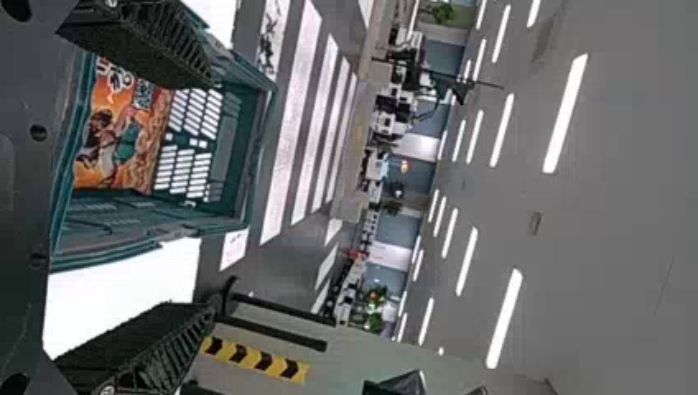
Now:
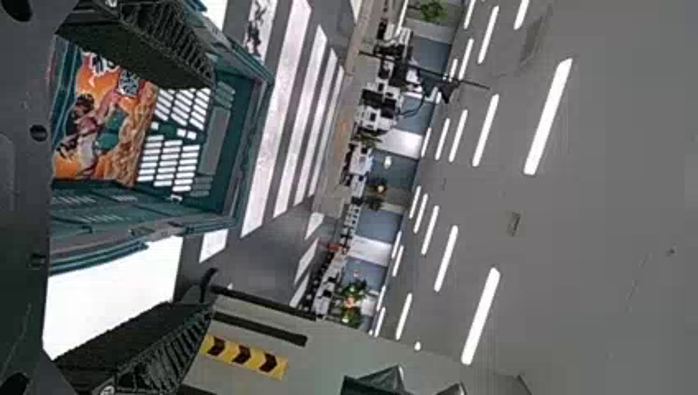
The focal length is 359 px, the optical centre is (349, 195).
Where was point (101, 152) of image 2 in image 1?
[119, 162]
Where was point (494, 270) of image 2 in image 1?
[516, 272]
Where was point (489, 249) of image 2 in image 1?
[511, 250]
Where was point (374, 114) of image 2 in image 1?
[388, 119]
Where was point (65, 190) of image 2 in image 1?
[88, 197]
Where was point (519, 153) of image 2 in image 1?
[537, 153]
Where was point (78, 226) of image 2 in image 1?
[99, 228]
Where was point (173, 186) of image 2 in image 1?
[187, 193]
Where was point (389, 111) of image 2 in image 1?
[403, 115]
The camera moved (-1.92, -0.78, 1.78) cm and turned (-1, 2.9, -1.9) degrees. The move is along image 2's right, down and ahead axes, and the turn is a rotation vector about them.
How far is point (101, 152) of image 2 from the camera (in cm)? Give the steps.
In image 1: (119, 162)
Lens distortion: small
Corrected for the turn = (119, 162) rotated by (1, -2.9, 1.9) degrees = (93, 146)
Disparity in x = 93 - 101 = -8 px, too small to triangulate
Depth ≈ 36.6 cm
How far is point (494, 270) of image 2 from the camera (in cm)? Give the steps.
In image 1: (516, 272)
Lens distortion: small
Corrected for the turn = (516, 272) rotated by (1, -2.9, 1.9) degrees = (491, 269)
Disparity in x = 491 - 494 = -3 px, too small to triangulate
Depth ≈ 418.6 cm
